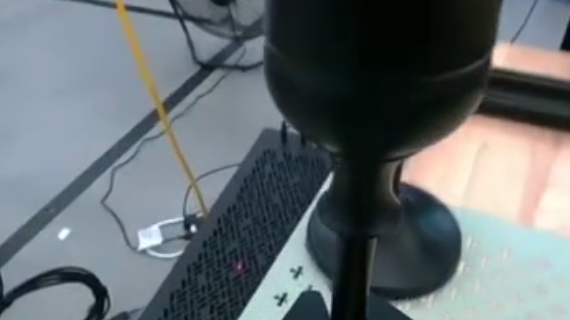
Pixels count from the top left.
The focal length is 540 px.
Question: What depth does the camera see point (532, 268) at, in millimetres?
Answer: 224

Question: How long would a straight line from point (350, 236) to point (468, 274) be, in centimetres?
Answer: 16

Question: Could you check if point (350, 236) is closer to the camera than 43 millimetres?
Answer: no

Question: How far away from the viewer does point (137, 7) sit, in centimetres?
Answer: 296

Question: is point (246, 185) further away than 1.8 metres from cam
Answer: no

